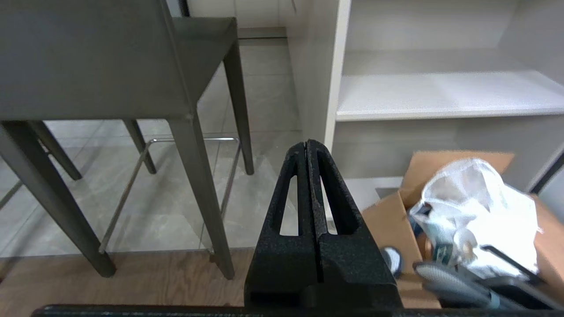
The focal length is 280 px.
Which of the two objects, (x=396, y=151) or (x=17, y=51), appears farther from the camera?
(x=396, y=151)

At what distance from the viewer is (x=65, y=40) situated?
1.224ft

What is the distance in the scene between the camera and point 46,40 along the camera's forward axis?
0.373 m

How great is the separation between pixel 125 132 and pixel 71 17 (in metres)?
1.118

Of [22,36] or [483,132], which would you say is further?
[483,132]

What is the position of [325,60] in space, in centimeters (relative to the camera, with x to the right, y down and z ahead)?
(8.3, -20.1, 58.4)

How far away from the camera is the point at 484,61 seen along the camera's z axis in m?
0.770

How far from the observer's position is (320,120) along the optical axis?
68.6 cm

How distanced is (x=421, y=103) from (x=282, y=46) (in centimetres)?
172.3

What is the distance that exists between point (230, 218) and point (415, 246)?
58.5cm

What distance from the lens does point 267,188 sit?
1.068 metres

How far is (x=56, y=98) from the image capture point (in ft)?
1.411

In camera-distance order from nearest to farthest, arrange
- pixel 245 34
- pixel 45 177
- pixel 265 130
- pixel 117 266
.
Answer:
pixel 45 177, pixel 117 266, pixel 265 130, pixel 245 34

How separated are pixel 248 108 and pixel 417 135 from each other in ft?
2.723

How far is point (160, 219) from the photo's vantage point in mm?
961

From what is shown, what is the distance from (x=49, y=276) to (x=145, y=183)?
0.400m

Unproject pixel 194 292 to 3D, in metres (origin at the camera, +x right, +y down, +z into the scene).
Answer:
(-0.250, 0.370, 0.776)

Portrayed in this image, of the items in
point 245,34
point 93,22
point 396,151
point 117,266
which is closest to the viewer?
point 93,22

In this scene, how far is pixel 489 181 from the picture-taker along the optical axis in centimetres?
55.8

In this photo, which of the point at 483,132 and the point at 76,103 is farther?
the point at 483,132

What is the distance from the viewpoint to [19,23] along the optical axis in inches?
14.15

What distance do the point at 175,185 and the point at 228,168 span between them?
0.213 metres

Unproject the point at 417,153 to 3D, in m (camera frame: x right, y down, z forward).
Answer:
(0.308, -0.010, 0.660)
